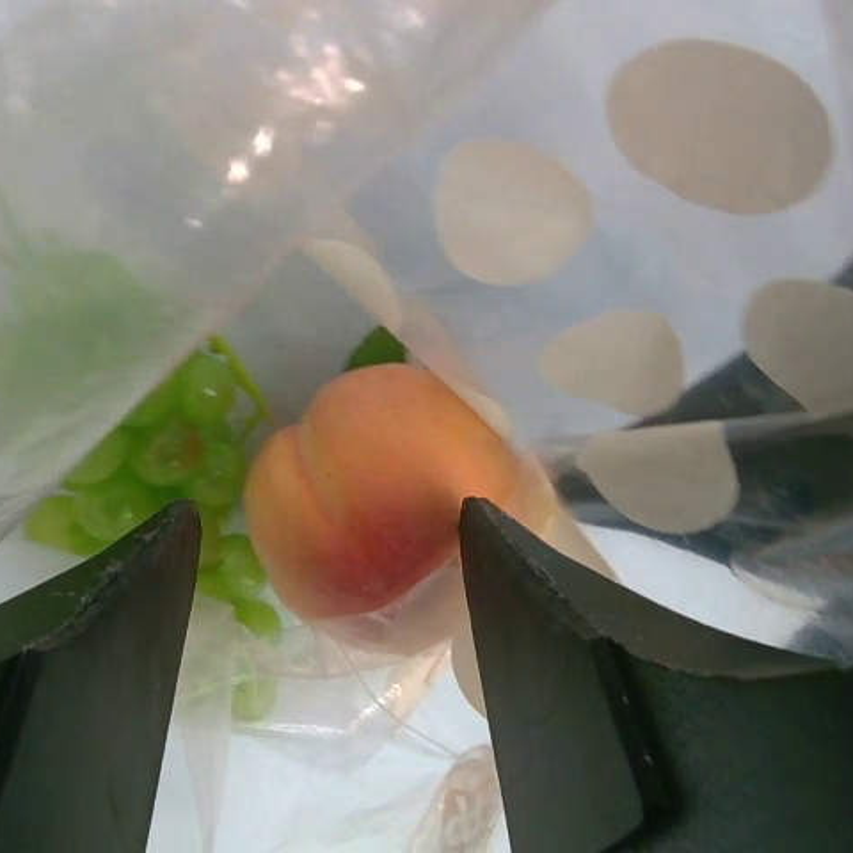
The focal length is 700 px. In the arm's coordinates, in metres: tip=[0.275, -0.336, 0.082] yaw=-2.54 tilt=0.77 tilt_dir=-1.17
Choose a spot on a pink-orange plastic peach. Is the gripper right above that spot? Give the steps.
Pink-orange plastic peach: pixel (365, 489)
Where the gripper would land: (324, 507)
Error right in the image ≈ 0.008 m
Error up in the image ≈ 0.004 m
Image right, in the arm's axes = (cos(yaw), sin(yaw)) = (cos(-2.54), sin(-2.54)) = (-0.824, -0.566)
Image up, in the arm's axes = (-sin(yaw), cos(yaw)) = (0.566, -0.824)
Move = error right × image right + error up × image up = 0.008 × (-0.824, -0.566) + 0.004 × (0.566, -0.824) = (-0.004, -0.008) m
Goal = tip + move = (0.275, -0.336) + (-0.004, -0.008) = (0.271, -0.344) m
Length of the move = √((-0.004)² + (-0.008)²) = 0.009 m
Lined up (within 0.02 m)? 0.009 < 0.02, so yes
